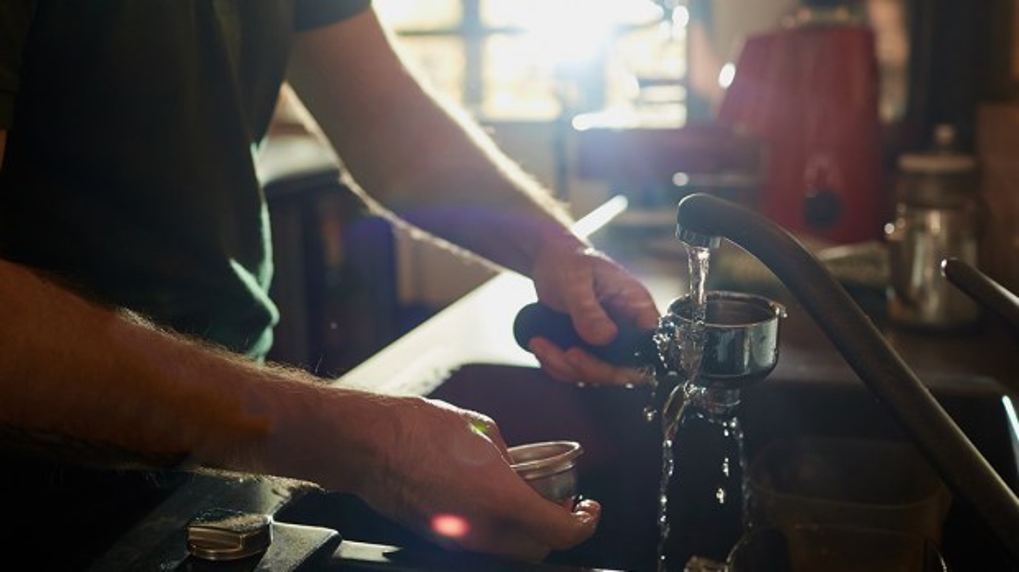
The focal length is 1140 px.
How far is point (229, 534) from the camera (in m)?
0.61
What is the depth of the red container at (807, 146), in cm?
199.8
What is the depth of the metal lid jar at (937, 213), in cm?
133.8
